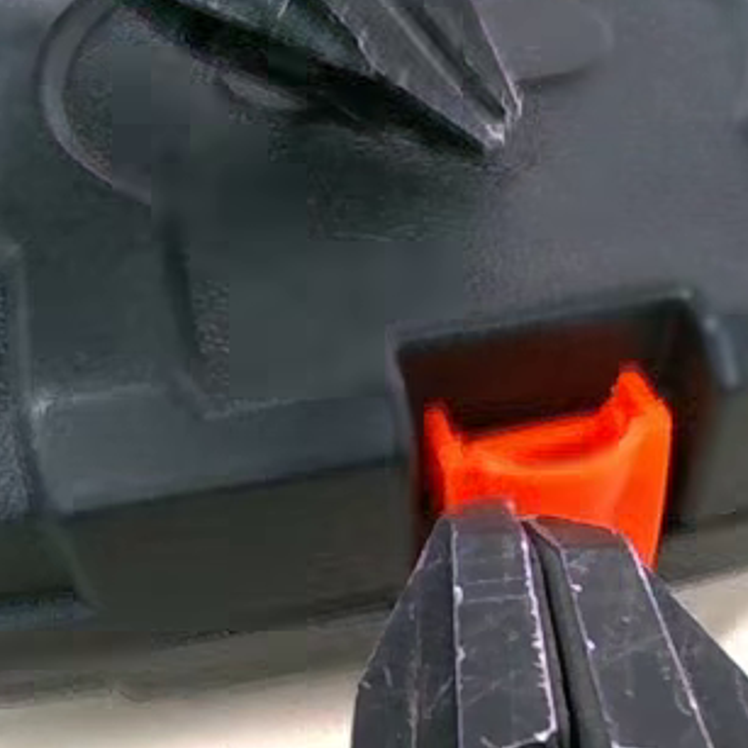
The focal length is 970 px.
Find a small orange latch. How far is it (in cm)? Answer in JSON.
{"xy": [546, 454], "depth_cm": 11.6}
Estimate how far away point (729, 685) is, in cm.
6.9
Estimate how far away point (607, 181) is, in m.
0.123
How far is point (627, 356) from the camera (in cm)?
11.7
